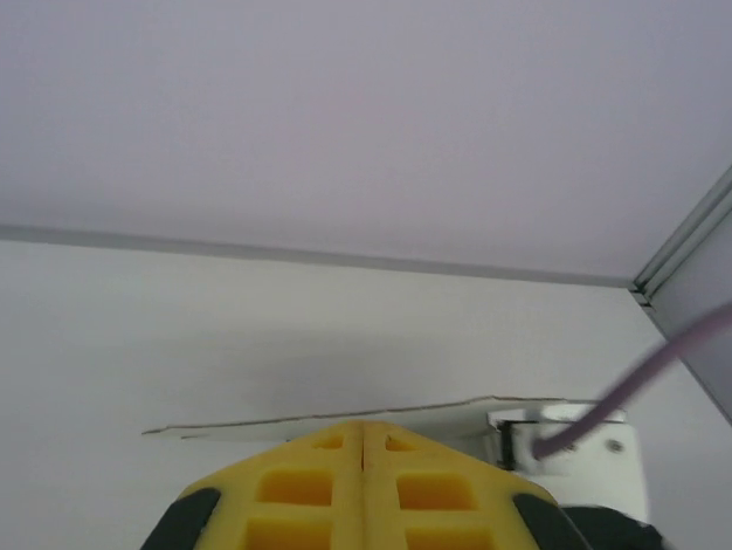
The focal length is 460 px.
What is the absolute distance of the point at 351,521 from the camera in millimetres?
57

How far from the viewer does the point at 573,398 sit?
0.523m

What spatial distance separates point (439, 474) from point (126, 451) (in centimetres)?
38.2

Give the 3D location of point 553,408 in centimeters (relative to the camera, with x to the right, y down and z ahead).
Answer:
(8.4, 6.0, 20.5)

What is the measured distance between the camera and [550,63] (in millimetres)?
480

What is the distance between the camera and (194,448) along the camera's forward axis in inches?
15.16

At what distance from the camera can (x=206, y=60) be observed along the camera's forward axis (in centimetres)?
43.6

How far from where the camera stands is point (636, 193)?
0.623 m

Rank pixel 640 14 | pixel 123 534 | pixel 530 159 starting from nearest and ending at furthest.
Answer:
pixel 123 534 → pixel 640 14 → pixel 530 159

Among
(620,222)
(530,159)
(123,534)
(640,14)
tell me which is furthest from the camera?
(620,222)

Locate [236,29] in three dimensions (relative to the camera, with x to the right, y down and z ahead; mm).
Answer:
(-120, -227, 420)

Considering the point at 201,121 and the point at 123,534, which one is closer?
the point at 123,534

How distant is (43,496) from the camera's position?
0.335 metres

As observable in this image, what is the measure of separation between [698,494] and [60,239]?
0.742m

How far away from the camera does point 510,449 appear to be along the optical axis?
0.202 meters

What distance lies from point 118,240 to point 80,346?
6.26 inches

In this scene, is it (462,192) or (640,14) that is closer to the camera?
(640,14)

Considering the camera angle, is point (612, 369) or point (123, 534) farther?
point (612, 369)

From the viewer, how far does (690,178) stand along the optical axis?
618mm

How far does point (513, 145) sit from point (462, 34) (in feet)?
0.495

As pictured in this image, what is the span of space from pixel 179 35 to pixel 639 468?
1.558 feet

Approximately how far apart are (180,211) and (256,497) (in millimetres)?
542

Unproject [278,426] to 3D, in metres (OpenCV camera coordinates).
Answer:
(-0.079, 0.138, 0.416)
